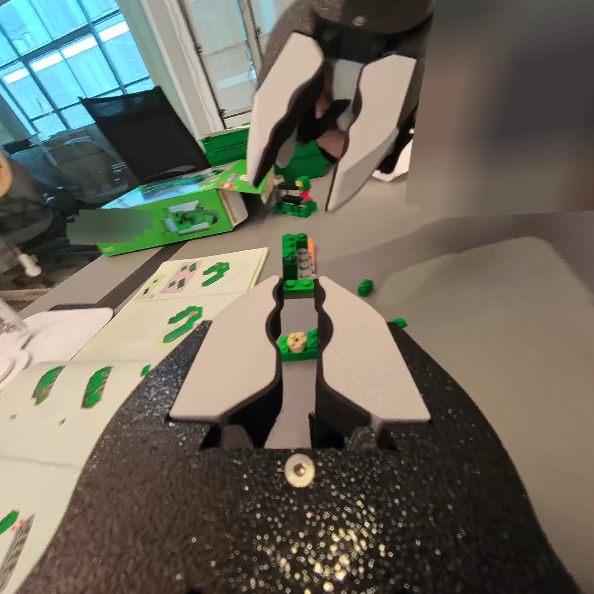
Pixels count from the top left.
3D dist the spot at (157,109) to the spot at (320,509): 1.682 m
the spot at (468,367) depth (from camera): 0.170 m
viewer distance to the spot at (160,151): 1.206 m
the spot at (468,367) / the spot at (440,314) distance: 0.052 m
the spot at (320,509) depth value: 0.045 m
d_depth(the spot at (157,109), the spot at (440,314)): 1.026 m
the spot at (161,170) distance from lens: 1.185 m
